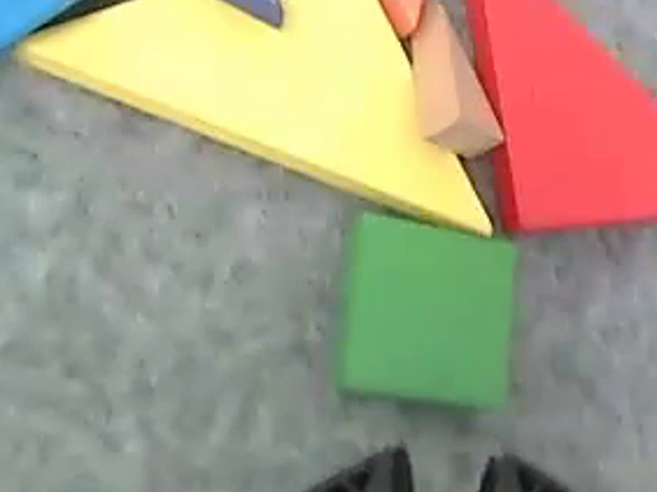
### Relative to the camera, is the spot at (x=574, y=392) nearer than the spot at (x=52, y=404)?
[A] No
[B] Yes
[A] No

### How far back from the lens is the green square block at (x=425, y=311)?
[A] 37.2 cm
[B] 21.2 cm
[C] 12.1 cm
[B] 21.2 cm

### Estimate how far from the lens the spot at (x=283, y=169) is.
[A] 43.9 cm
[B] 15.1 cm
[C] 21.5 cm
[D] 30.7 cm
[C] 21.5 cm

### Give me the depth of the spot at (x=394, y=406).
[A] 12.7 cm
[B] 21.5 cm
[B] 21.5 cm

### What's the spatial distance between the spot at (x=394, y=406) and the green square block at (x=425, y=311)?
2.1 cm

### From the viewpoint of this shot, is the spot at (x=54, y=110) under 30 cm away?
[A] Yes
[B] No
[A] Yes

